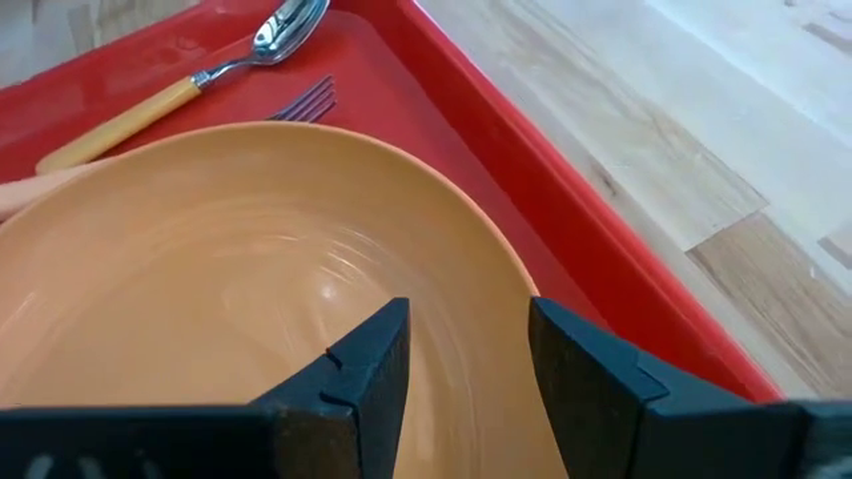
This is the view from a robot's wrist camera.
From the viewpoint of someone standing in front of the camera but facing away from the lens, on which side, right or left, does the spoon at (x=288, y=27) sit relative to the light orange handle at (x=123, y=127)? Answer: right
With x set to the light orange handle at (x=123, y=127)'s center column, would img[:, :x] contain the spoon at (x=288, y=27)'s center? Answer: no
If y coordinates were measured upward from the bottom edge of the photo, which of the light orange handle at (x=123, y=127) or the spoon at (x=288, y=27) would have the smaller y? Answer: the light orange handle
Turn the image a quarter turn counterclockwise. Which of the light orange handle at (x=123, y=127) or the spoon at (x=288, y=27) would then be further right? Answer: the light orange handle
